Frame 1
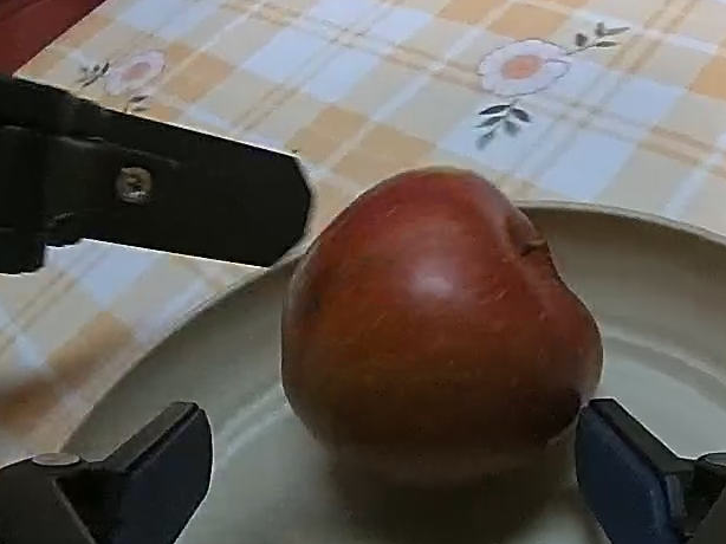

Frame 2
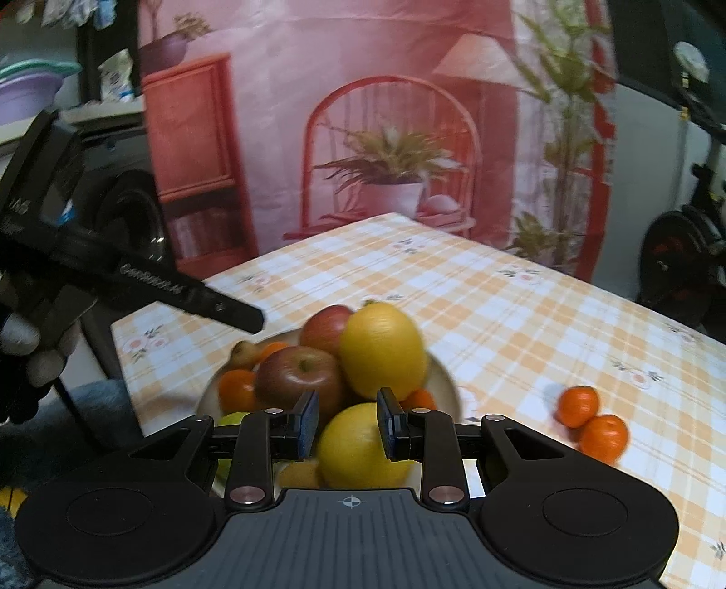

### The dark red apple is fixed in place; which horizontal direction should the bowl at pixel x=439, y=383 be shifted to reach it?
left

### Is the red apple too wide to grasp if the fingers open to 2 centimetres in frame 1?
Yes.

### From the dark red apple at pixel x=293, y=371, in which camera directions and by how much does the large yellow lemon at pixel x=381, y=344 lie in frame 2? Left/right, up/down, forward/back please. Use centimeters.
5.4 to the right, then 1.9 up, then 1.8 back

